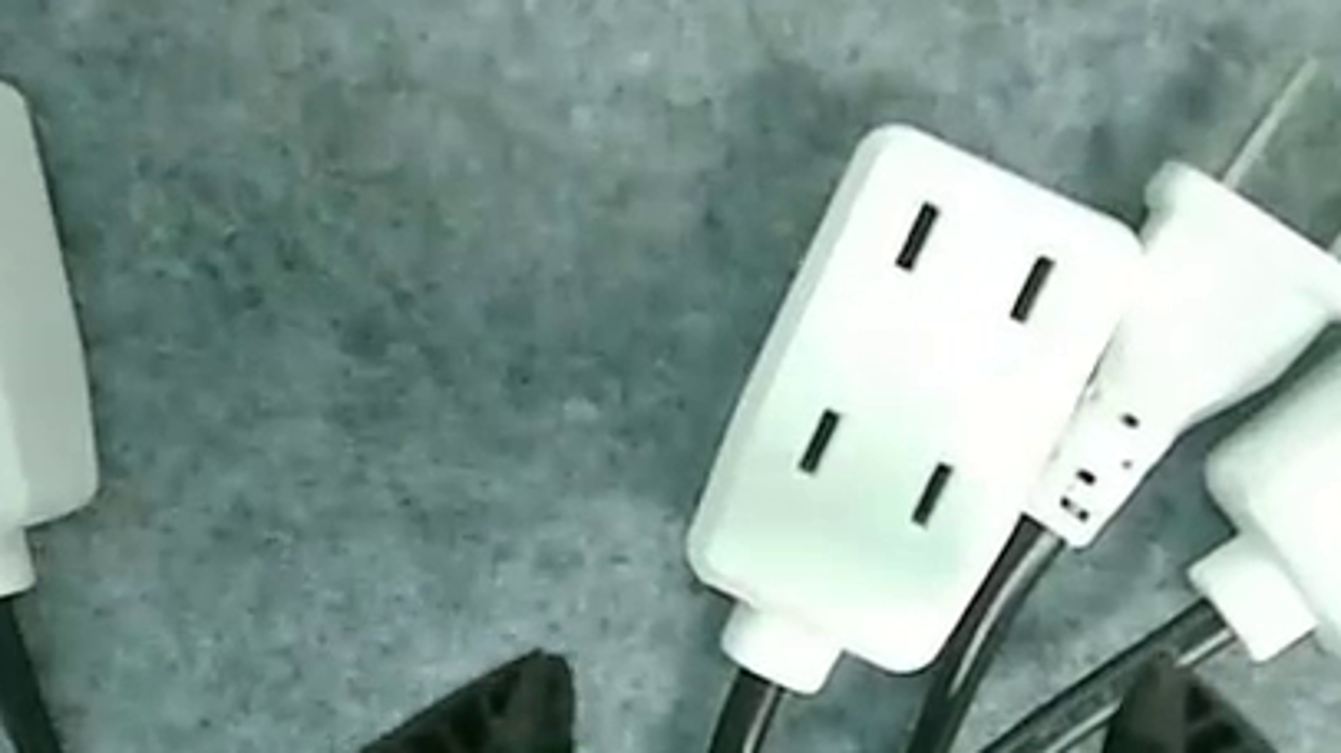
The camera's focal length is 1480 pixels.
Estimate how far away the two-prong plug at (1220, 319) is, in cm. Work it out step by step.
Real size ~ 2.0 cm
Opposite edges: (1144, 228), (1271, 380)
Size in the image = sqrt((1271 - 1144)**2 + (380 - 228)**2) = 198 px
Depth = focal length * real size / size in the image = 1480 * 2.0 / 198 = 14.9 cm
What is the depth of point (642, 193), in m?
0.16
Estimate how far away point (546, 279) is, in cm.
16.3
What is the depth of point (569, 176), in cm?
16.2
